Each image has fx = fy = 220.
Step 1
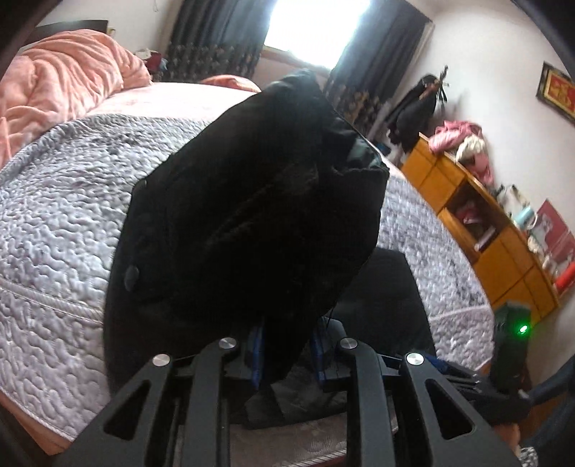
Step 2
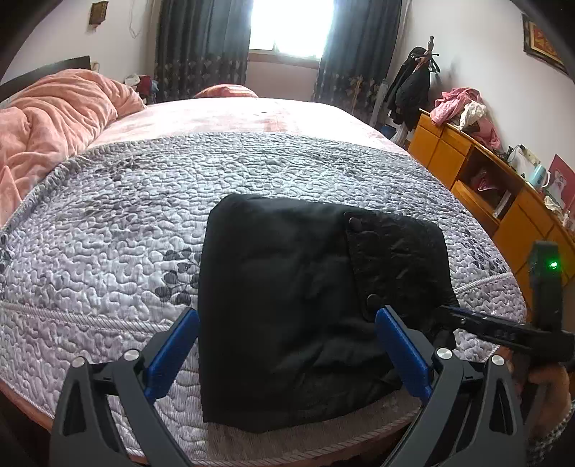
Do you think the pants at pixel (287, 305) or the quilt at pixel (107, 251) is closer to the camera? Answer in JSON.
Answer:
{"estimate": "pants"}
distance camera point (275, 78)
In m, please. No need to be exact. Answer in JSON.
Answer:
{"estimate_m": 2.7}
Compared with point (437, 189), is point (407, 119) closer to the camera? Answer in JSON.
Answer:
{"estimate": false}
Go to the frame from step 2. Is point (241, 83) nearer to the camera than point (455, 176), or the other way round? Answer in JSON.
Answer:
{"estimate": "point (455, 176)"}
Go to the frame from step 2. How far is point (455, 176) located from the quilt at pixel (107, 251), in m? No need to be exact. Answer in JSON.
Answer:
{"estimate_m": 2.5}
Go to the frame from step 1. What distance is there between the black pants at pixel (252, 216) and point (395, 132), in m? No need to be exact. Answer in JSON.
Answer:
{"estimate_m": 3.2}
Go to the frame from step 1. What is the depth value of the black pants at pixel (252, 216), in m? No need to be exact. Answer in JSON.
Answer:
{"estimate_m": 0.1}
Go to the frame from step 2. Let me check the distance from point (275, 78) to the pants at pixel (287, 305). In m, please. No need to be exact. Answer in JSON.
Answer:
{"estimate_m": 3.6}
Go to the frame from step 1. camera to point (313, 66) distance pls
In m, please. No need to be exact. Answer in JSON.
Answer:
{"estimate_m": 2.6}
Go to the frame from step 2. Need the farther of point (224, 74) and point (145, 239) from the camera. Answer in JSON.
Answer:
{"estimate": "point (224, 74)"}
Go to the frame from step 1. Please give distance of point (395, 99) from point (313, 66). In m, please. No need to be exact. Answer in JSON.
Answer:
{"estimate_m": 1.5}
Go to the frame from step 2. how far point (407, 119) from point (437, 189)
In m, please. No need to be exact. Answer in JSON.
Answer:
{"estimate_m": 2.3}
